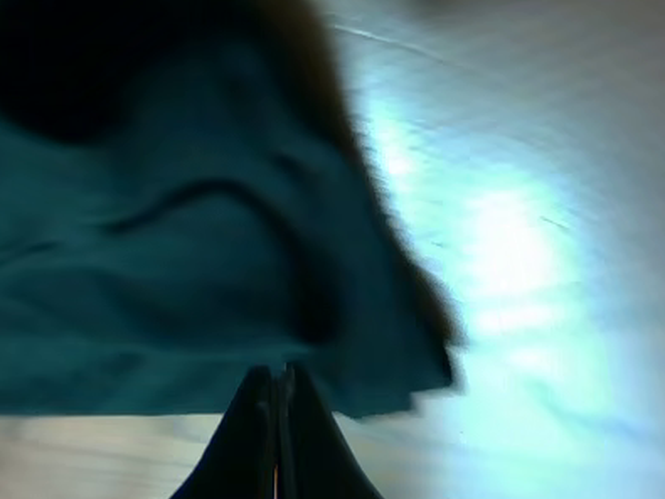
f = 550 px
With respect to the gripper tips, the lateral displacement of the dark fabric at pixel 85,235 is 66 mm to the left.
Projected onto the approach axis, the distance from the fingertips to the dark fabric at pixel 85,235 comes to 94 mm.
